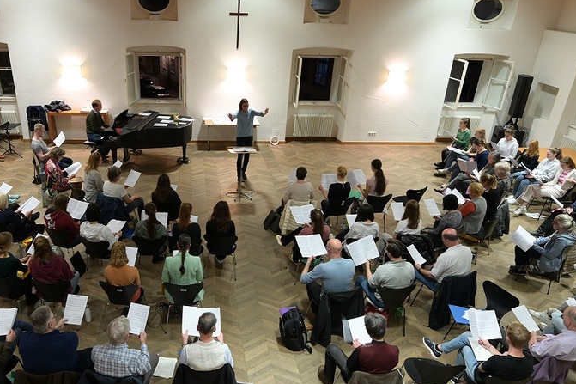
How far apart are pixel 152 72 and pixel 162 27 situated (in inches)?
54.5

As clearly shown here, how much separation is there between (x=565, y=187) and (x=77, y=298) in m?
8.70

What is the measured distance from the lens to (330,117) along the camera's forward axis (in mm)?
13005

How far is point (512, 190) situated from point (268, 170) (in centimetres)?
508

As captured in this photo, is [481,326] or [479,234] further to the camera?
[479,234]

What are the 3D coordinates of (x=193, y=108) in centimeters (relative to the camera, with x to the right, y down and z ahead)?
(-250, -216, 1184)

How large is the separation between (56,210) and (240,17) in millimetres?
7369

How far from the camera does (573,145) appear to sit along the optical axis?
12166mm

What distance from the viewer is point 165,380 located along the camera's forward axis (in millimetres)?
4479

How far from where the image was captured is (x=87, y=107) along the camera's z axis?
11380 millimetres

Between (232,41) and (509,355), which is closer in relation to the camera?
(509,355)

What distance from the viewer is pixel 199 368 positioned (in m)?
3.73

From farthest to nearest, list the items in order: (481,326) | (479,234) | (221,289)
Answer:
1. (479,234)
2. (221,289)
3. (481,326)

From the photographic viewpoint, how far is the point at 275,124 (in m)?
12.4

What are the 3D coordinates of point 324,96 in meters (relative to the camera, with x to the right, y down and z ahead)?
(0.93, -2.64, 13.19)

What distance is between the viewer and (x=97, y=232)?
5464 mm

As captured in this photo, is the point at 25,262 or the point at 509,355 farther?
the point at 25,262

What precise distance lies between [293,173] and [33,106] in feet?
24.7

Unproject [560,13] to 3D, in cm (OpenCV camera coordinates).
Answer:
(670, -442, 1271)

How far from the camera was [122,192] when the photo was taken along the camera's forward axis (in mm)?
6493

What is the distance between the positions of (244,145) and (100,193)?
13.8 feet

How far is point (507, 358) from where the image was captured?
4.00 meters

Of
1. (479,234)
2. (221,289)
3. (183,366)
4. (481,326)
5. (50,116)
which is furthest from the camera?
(50,116)
